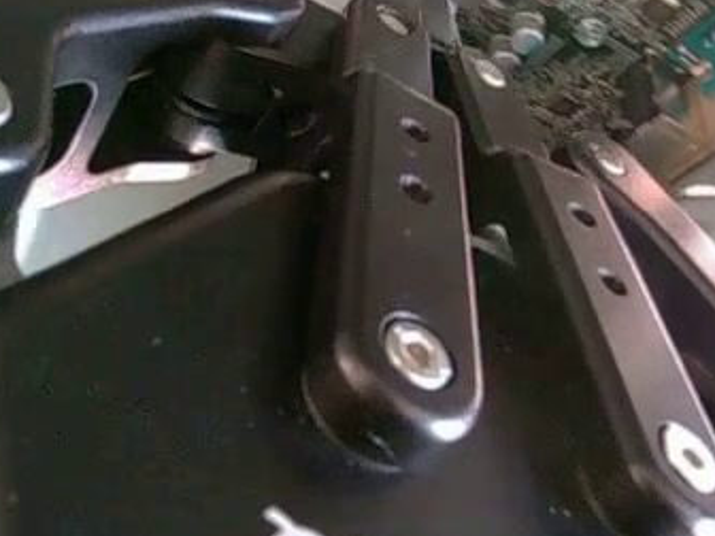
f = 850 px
Looking at this photo, what's the depth of the surface at (377,352)? (Unit: millimetres)
62 mm
The surface at (635,35) to the surface at (490,15), how far? (Unit: millimetres)
39 mm
How far away from the viewer does the surface at (545,500) sit? (Unit: millimetres)
67 mm
Of the surface at (211,79) and the surface at (490,15), which sits deeper in the scene?
the surface at (490,15)
